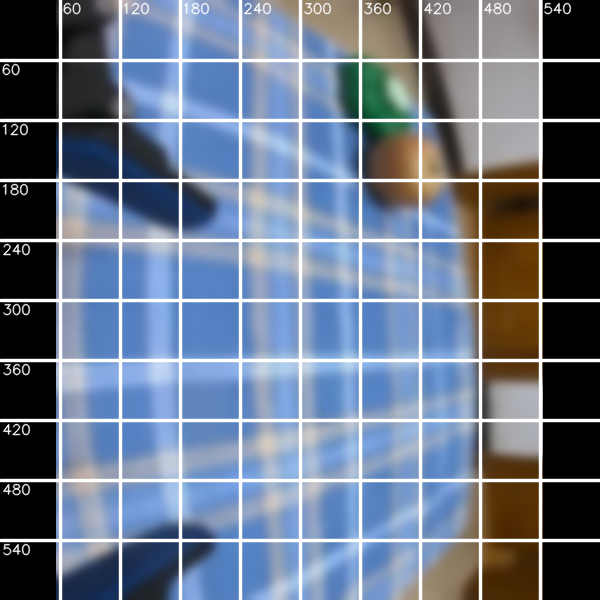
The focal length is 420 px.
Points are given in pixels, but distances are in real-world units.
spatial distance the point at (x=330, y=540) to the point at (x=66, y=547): 19.6 centimetres
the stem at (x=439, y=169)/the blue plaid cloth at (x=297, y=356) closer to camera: The blue plaid cloth
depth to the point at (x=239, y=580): 20.5 centimetres
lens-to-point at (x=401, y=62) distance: 178.3 centimetres
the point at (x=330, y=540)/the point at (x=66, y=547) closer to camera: The point at (x=66, y=547)
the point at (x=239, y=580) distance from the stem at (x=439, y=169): 34.5 centimetres
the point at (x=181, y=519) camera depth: 18.6 centimetres
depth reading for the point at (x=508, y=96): 160.6 centimetres
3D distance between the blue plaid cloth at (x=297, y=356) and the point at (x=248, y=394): 4.7 centimetres
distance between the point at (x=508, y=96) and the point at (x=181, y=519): 206.8 centimetres
